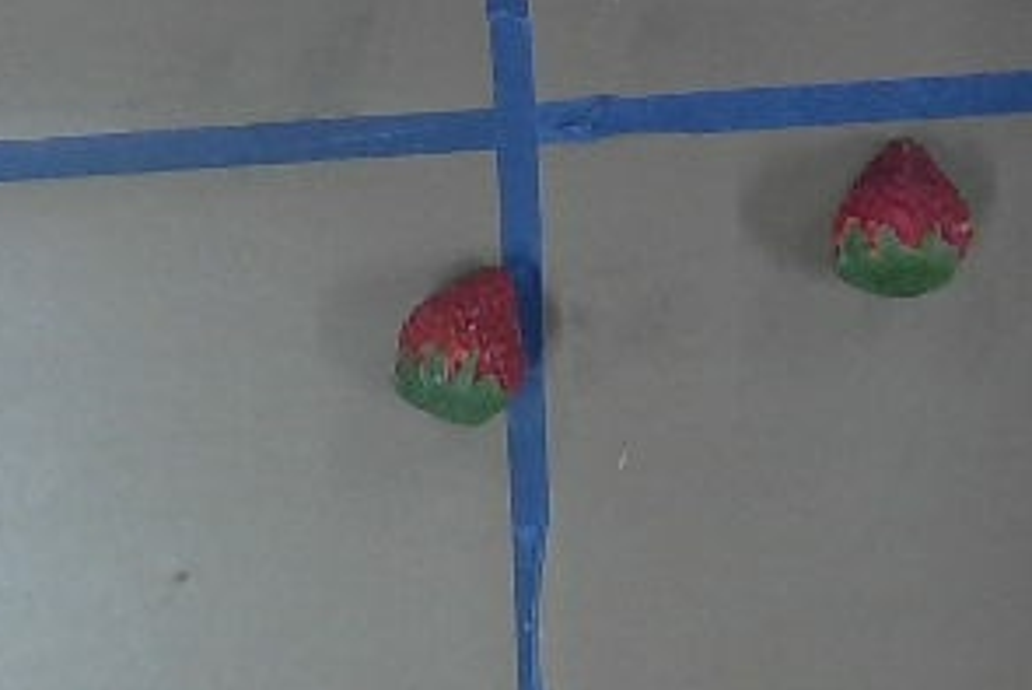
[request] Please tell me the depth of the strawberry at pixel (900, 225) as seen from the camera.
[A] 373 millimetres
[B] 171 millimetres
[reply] A
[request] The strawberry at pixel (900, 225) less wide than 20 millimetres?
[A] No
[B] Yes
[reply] A
